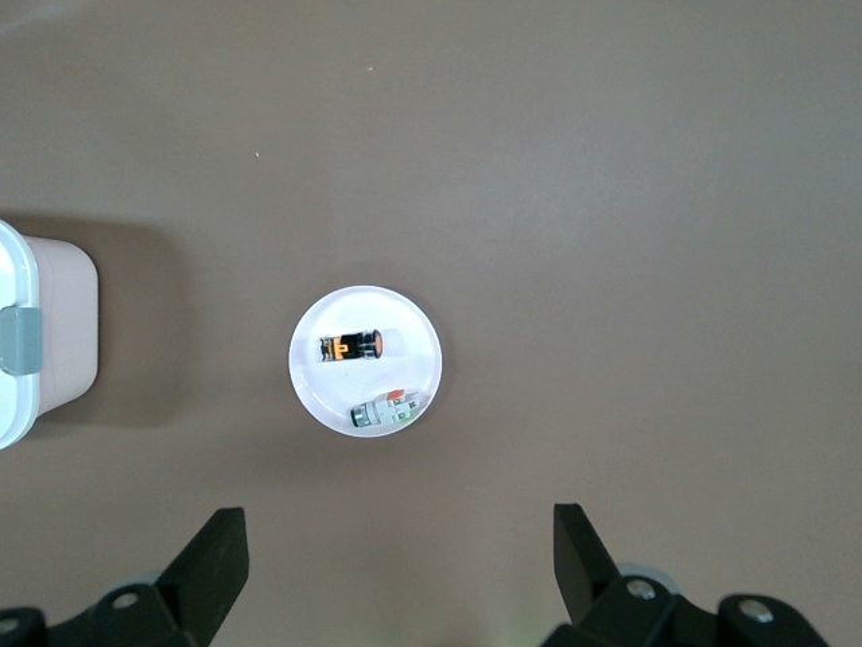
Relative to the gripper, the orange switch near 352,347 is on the left.
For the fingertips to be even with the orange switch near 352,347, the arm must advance 0.44 m.
